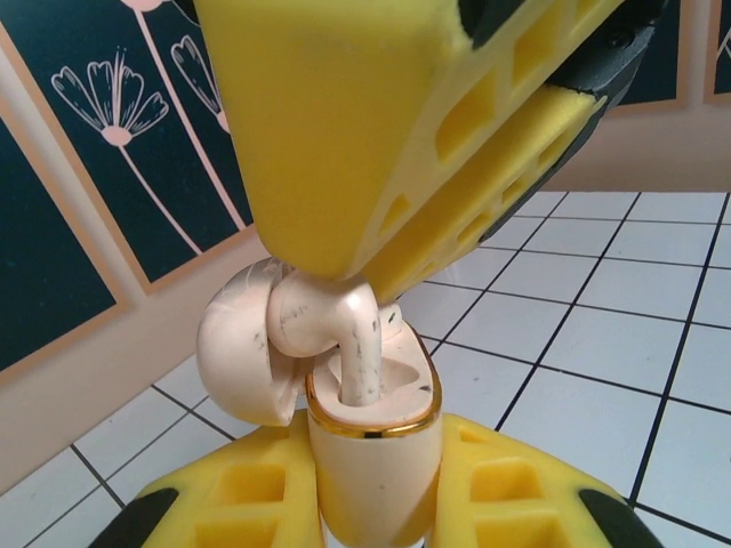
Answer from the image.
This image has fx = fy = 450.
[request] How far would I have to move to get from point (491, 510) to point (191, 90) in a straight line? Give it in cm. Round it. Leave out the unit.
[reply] 60
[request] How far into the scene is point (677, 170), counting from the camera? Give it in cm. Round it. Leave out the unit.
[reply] 66
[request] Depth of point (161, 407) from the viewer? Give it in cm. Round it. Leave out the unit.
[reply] 51
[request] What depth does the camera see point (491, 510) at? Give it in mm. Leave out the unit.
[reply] 62
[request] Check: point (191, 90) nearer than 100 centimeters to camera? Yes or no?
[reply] Yes
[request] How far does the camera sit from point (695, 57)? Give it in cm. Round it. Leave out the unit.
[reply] 59
